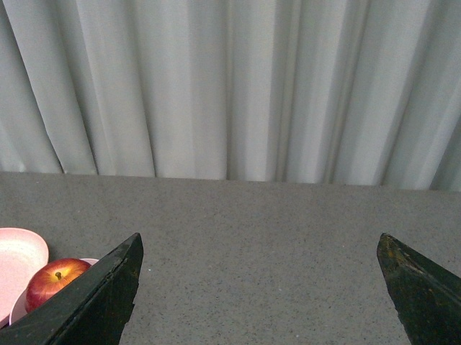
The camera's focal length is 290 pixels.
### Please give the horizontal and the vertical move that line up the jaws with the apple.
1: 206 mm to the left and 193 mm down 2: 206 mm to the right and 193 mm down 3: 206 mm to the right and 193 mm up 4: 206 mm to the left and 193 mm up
1: 206 mm to the left and 193 mm down

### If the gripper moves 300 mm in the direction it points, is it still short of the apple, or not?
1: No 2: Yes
1: No

